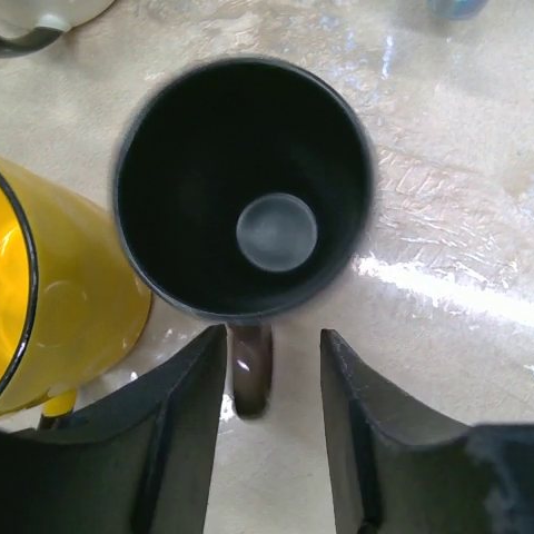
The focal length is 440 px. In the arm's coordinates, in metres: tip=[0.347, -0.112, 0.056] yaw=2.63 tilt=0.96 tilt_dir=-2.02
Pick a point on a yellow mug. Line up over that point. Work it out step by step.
Yellow mug: at (42, 305)
Spot straight below the gripper: (272, 342)
Error right in the image: about -0.055 m
Error up in the image: about 0.012 m
Image right, in the arm's axes = (cos(yaw), sin(yaw)) = (cos(2.63), sin(2.63)) = (-0.872, 0.490)
Image up, in the arm's axes = (-sin(yaw), cos(yaw)) = (-0.490, -0.872)
Move = error right * image right + error up * image up = -0.055 * (-0.872, 0.490) + 0.012 * (-0.490, -0.872) = (0.042, -0.037) m
Target = tip + move = (0.347, -0.112) + (0.042, -0.037) = (0.389, -0.149) m
Length of the move = sqrt(0.042^2 + (-0.037)^2) = 0.056 m
Lined up to begin with (within 0.02 m)? 0.056 >= 0.02, so no
